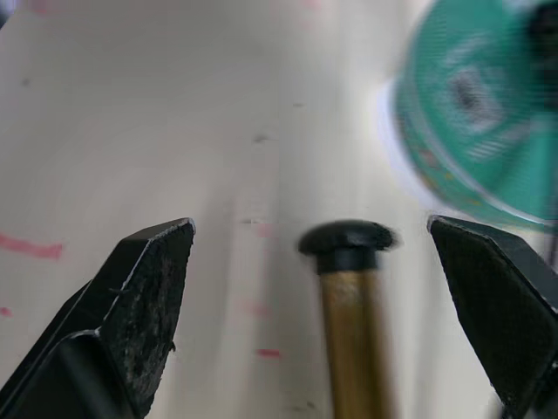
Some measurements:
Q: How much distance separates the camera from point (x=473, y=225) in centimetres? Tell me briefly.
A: 8.5cm or so.
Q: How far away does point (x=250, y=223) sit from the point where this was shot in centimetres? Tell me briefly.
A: The camera is 15.9cm from point (x=250, y=223).
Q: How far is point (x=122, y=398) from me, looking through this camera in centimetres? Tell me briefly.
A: 6.3cm, roughly.
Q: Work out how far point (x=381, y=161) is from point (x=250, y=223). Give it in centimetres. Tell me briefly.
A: roughly 11.5cm
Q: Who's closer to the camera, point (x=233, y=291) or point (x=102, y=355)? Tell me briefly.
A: Point (x=102, y=355) sits closer.
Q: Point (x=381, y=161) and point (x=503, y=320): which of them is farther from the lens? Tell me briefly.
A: Point (x=381, y=161) is further away.
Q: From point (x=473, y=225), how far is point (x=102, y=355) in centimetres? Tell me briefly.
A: Straight line: 8.7cm.
